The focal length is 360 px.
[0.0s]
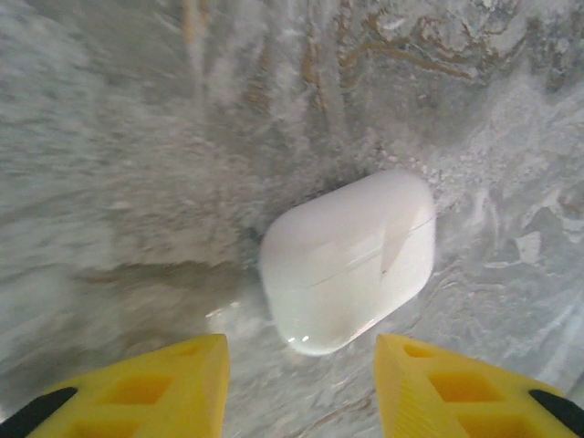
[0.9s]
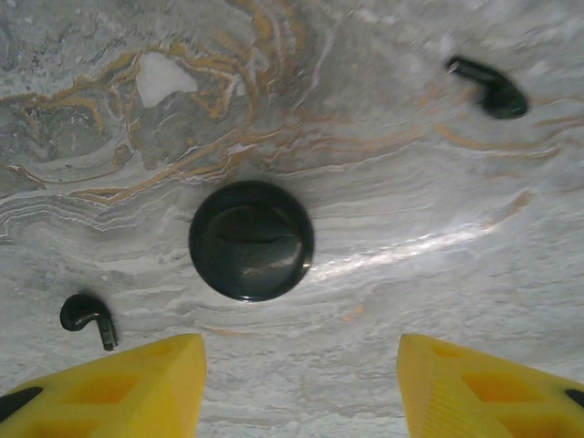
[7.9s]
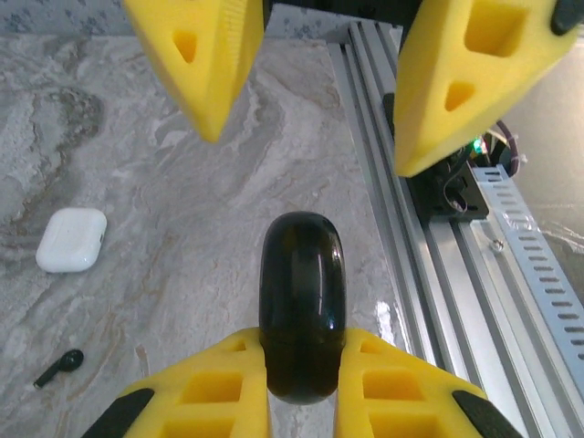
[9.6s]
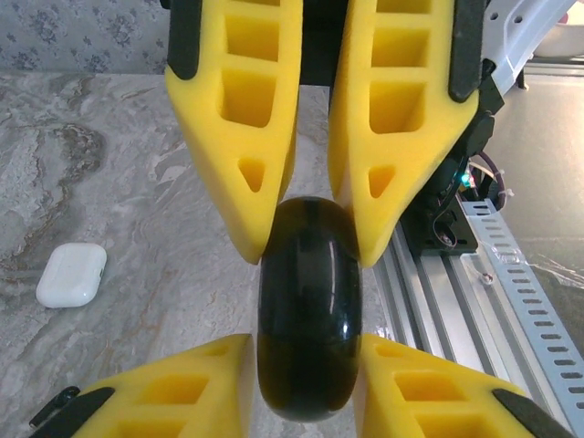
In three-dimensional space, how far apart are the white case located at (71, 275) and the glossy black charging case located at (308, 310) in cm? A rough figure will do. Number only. 29
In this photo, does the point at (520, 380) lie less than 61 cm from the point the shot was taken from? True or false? True.
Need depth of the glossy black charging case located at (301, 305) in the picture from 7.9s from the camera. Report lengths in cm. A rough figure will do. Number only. 7
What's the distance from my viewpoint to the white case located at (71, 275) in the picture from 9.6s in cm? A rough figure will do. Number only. 29
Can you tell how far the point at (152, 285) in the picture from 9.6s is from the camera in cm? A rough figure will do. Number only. 31
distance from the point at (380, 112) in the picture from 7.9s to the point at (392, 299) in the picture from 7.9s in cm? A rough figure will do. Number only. 25
